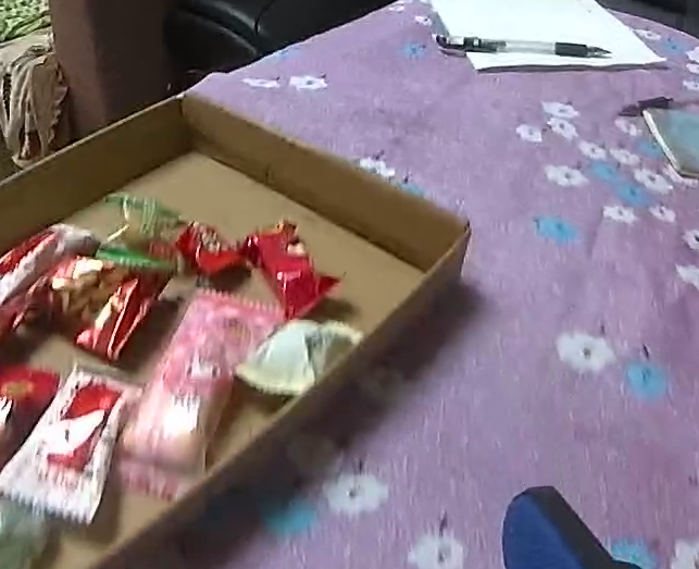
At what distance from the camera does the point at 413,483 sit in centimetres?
24.1

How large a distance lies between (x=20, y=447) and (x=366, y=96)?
1.090ft

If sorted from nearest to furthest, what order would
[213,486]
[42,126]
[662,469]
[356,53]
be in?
1. [213,486]
2. [662,469]
3. [356,53]
4. [42,126]

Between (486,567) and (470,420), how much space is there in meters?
0.064

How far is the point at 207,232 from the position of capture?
1.028ft

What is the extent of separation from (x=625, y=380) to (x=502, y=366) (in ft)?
0.190

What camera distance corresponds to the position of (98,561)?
0.173 metres

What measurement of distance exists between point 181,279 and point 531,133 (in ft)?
0.850

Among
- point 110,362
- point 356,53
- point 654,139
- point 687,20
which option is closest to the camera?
point 110,362

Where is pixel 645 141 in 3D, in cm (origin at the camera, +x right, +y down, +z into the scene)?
(21.4, -9.9, 43.7)

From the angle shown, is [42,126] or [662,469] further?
[42,126]

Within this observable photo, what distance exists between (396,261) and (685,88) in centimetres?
35.4

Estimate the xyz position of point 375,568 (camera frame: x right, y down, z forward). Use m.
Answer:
(0.012, 0.096, 0.215)

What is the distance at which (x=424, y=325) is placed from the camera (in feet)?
0.989

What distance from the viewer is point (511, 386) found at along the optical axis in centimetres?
27.7

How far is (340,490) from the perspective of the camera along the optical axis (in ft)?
0.782

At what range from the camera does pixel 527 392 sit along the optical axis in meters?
0.274

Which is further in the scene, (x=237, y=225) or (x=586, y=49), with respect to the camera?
(x=586, y=49)

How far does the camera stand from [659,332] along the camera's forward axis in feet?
0.980

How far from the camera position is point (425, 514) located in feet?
0.761

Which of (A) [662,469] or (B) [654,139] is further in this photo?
(B) [654,139]

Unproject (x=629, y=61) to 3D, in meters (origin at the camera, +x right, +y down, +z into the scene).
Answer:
(0.251, -0.190, 0.526)

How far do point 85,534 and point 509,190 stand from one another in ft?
0.950
